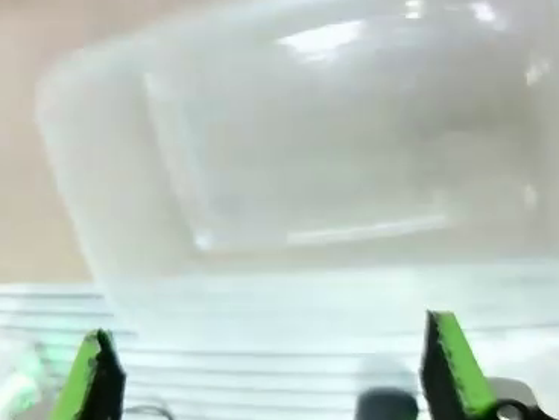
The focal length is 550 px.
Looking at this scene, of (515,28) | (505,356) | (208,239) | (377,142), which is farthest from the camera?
(505,356)

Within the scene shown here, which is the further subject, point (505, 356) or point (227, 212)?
point (505, 356)

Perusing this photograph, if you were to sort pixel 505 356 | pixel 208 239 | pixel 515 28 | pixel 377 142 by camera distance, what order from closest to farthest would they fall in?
pixel 515 28
pixel 377 142
pixel 208 239
pixel 505 356

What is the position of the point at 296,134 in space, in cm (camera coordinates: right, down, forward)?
(1.3, -5.4, 39.4)

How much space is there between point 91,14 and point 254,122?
0.512ft

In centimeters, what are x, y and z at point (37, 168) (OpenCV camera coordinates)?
(-22.1, -3.8, 47.0)

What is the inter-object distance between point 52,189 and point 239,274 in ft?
0.620

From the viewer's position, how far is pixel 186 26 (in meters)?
0.382

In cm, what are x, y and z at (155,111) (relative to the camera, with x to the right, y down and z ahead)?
(-9.6, -7.6, 41.7)

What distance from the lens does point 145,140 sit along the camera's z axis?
429mm

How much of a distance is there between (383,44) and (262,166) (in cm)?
12.8

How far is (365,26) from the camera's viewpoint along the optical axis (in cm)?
35.1

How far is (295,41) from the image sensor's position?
1.208 ft

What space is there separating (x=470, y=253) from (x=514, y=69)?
0.454 feet

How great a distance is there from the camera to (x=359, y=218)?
40.7 cm

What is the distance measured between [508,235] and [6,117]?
436 mm

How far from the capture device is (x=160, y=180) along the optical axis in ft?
1.444

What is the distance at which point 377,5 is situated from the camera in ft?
1.128

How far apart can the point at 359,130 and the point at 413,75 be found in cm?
5.5

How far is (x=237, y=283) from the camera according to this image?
460 mm

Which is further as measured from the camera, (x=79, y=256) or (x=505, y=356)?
(x=505, y=356)

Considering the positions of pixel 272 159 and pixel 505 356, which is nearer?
pixel 272 159

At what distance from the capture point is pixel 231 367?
2.290 ft
